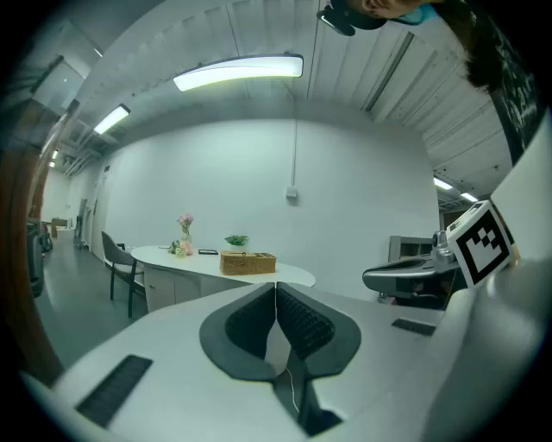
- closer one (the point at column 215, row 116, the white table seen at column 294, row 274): the white table seen at column 294, row 274
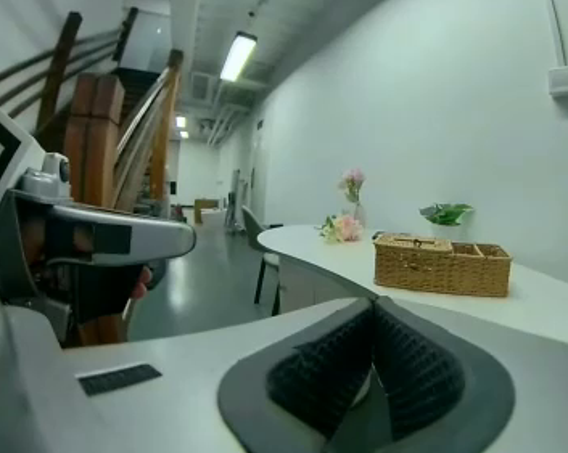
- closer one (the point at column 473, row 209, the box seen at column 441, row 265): the box seen at column 441, row 265
